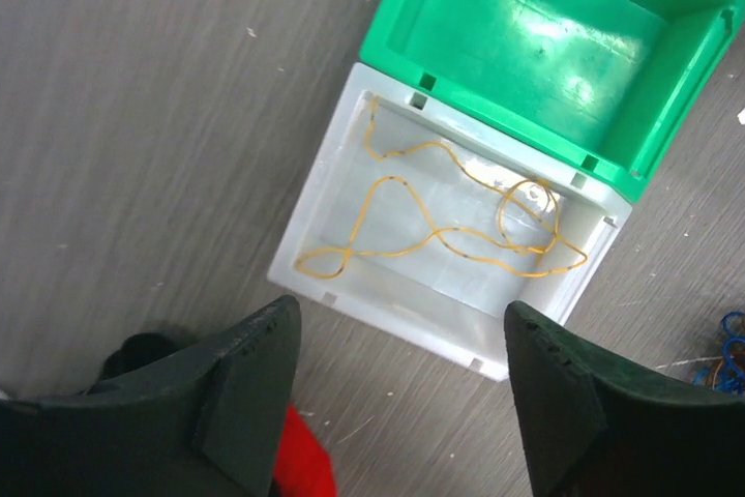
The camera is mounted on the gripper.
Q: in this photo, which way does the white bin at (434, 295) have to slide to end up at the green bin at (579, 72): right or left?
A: right
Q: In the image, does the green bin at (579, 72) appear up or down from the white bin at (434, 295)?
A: up
